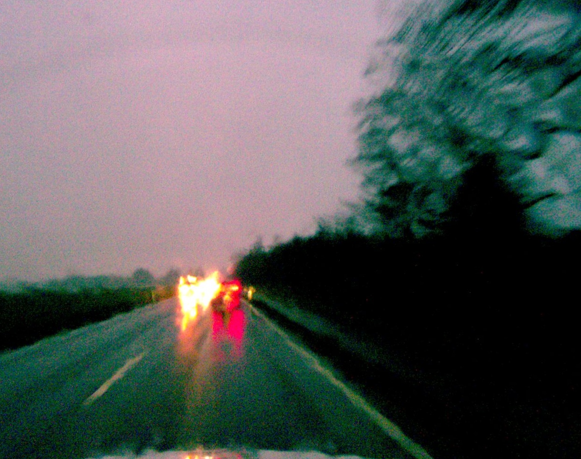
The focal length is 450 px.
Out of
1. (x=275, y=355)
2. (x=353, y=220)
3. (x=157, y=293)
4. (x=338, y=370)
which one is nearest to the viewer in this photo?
(x=338, y=370)

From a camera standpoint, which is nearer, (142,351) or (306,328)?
(142,351)

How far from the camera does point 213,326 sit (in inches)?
969

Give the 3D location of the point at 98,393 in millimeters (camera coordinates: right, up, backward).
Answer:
(-2614, -2205, -5730)

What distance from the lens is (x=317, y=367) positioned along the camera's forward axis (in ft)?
26.3

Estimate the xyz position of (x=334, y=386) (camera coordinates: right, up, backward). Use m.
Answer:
(0.64, -2.23, -6.55)

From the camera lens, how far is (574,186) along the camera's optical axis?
11803mm

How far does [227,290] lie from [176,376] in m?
18.5

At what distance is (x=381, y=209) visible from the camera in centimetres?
2989

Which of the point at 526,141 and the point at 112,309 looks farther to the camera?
the point at 112,309

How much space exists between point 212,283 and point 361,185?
40.5ft

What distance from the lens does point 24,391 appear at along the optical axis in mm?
5810

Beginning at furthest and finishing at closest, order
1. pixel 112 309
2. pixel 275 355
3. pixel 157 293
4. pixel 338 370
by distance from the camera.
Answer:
pixel 157 293 → pixel 112 309 → pixel 275 355 → pixel 338 370

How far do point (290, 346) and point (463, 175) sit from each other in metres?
5.90

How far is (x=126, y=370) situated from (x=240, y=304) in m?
18.0

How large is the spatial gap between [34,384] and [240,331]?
746 inches

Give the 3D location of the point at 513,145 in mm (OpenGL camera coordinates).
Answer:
(4042, 1477, -9369)

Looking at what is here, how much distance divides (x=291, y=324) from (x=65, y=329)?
349 inches

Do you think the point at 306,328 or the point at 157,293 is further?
the point at 157,293

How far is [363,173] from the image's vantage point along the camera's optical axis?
1394 centimetres

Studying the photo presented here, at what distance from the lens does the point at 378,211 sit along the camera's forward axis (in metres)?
29.9

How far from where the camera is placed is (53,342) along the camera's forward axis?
12125mm

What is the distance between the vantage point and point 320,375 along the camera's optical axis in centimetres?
710
